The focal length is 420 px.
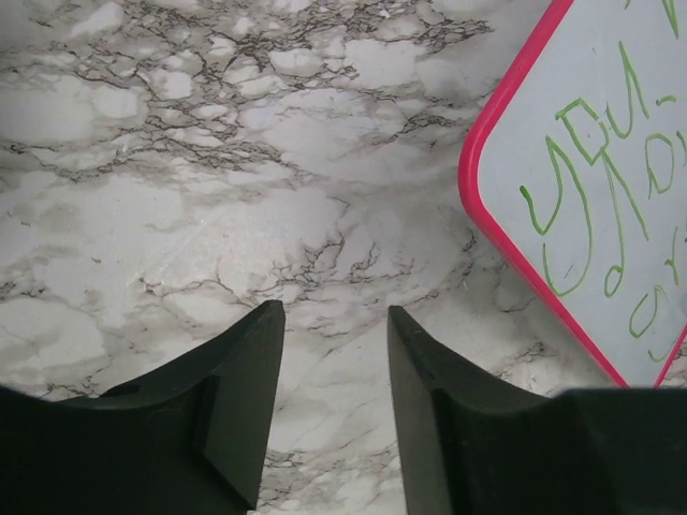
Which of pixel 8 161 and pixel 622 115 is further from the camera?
pixel 8 161

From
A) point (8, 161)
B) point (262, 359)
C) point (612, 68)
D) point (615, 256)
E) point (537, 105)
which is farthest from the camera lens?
point (8, 161)

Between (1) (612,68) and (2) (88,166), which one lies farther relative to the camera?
(2) (88,166)

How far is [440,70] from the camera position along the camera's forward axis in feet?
1.102

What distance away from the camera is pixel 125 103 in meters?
0.304

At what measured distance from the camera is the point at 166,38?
0.311 m

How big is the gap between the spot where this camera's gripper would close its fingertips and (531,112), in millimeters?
116

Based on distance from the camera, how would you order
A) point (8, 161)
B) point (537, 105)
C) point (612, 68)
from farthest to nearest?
point (8, 161) → point (612, 68) → point (537, 105)

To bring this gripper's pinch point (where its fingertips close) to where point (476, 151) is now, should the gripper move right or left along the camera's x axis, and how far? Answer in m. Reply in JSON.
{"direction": "right", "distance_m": 0.055}

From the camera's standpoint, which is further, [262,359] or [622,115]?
[622,115]

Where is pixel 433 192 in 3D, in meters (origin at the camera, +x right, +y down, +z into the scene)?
(0.067, -0.054, 0.327)

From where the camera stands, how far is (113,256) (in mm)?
294

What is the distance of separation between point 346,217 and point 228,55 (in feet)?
0.498

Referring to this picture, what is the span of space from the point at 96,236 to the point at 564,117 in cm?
29.7

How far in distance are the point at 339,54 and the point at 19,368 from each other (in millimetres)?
322

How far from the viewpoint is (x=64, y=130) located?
297mm

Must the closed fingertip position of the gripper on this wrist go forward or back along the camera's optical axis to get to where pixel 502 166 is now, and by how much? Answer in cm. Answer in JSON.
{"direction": "forward", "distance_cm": 1.9}

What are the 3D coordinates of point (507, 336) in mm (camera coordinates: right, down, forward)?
(125, 57, 325)

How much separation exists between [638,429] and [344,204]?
0.293m

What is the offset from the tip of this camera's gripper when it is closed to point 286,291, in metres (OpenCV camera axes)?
(-0.038, 0.002, 0.158)

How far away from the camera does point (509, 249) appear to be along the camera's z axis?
0.596 feet

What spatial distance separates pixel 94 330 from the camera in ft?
0.947

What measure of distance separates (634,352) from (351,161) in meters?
0.237

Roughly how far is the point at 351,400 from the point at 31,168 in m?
0.280

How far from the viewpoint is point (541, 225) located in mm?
190

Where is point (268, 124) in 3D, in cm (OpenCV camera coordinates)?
(-5.8, -10.3, 31.5)

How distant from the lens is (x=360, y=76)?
1.074 feet
